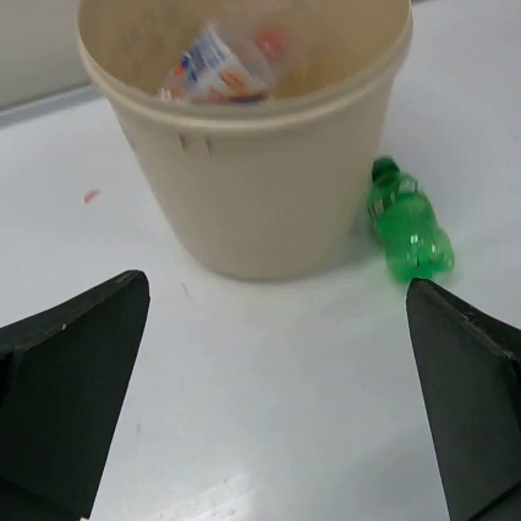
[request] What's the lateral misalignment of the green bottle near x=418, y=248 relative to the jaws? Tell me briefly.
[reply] Best guess: 0.117 m right.
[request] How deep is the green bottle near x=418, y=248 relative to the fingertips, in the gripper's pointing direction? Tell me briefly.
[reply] Approx. 0.185 m.
